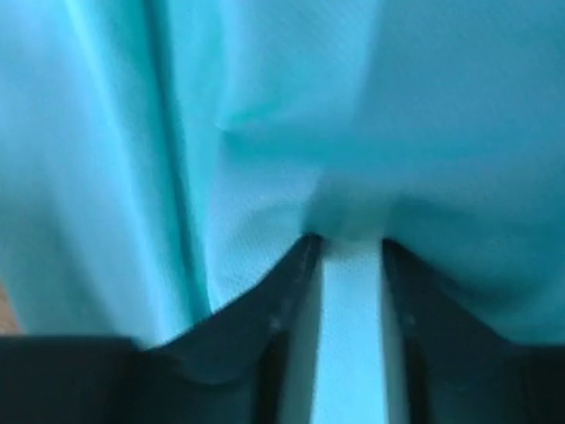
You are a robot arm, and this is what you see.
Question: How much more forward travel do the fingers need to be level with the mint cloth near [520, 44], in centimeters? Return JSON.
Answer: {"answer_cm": 0.8}

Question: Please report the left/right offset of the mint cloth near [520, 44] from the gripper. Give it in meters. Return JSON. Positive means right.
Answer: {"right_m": 0.032}

